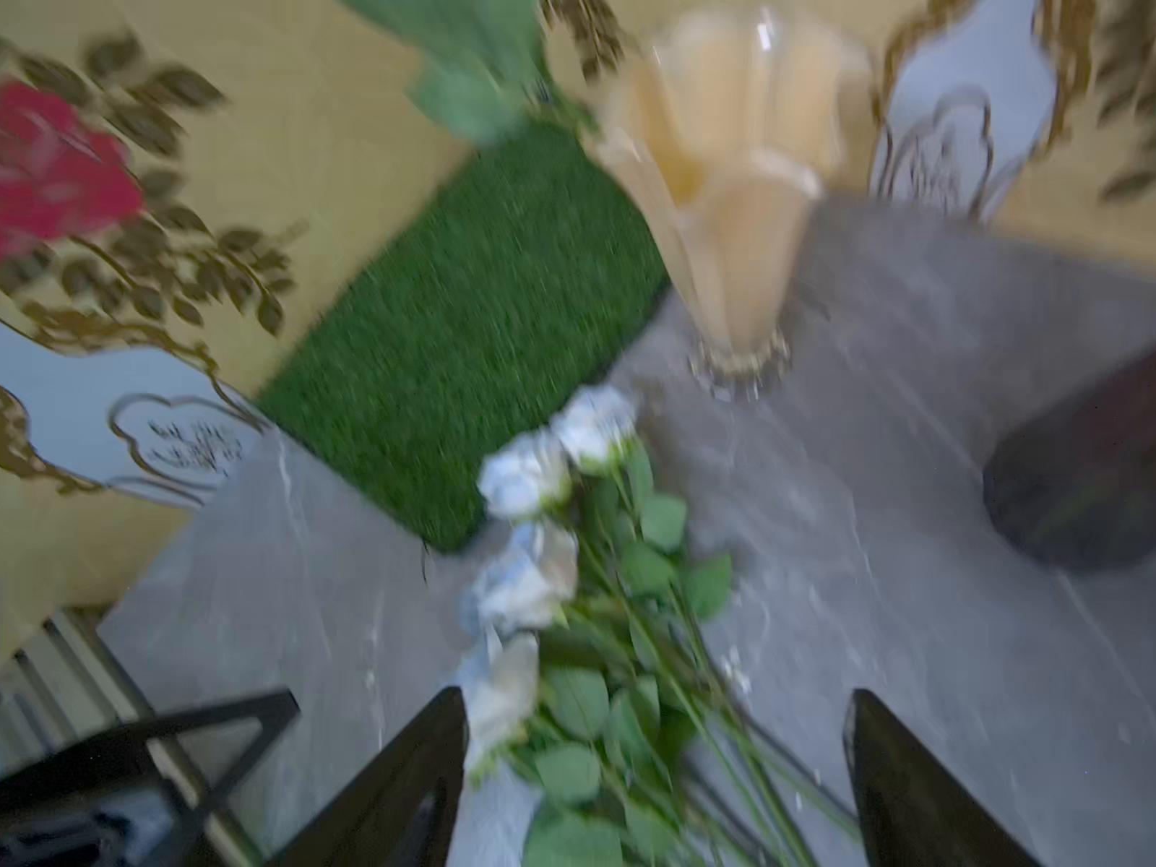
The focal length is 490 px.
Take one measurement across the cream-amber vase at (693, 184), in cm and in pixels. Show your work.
Physical size ≈ 11.3 cm
Edges: (591, 154), (807, 219)
Size in the image = √((807 - 591)² + (219 - 154)²) = 226 px
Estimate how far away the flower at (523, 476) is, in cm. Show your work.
Physical size ≈ 6.4 cm
Edges: (483, 495), (564, 458)
Size in the image = √((564 - 483)² + (495 - 458)²) = 89 px
Distance from the camera = focal length × physical size / size in the image = 490 × 6.4 / 89 = 35.2 cm
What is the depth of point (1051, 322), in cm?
41.6
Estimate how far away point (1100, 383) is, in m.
0.26
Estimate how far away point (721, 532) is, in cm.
38.8
